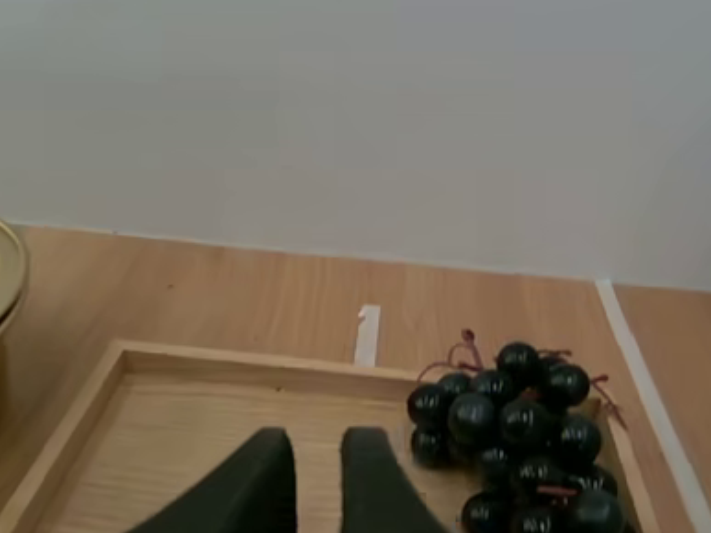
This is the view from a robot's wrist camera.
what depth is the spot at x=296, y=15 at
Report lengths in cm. around 43.8 centimeters
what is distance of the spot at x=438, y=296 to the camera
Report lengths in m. around 0.477 meters
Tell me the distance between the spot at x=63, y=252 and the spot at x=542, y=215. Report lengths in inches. around 12.9 inches
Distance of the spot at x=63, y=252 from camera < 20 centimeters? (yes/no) no
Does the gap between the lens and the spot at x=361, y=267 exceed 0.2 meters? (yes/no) yes
